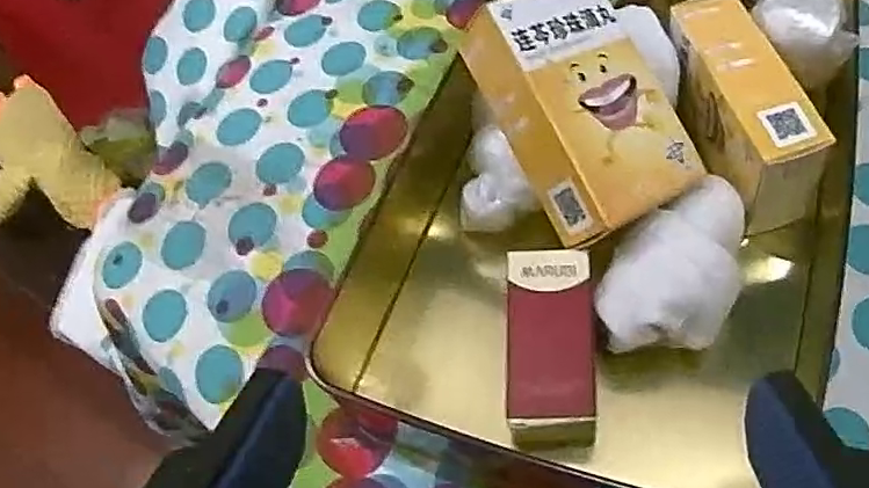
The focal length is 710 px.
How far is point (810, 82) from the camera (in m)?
0.272
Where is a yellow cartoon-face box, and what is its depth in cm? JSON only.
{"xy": [588, 123], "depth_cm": 23.4}
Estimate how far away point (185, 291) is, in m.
0.286
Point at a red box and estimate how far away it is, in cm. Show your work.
Pixel: (550, 349)
Opposite edges: (505, 349), (596, 349)
Apparent size = 596 - 505 = 91 px
Physical size ≈ 3.0 cm
Distance = focal length × physical size / apparent size = 710 × 3.0 / 91 = 23.4 cm
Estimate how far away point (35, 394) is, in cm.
87.9
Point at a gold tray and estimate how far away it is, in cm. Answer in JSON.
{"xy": [826, 308], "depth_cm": 21.4}
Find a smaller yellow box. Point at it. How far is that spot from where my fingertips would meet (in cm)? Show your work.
Where the fingertips would meet: at (521, 365), depth ≈ 13.1 cm
Smaller yellow box: at (751, 106), depth ≈ 25.0 cm
Forward = object depth - fingertip depth = 25.0 - 13.1 = 11.9 cm
Right of the fingertips ≈ 8.3 cm
Down from the fingertips ≈ -6.2 cm
Distance = √(forward² + right² + down²) = √(11.9² + 8.3² + (-6.2)²) = 15.8 cm
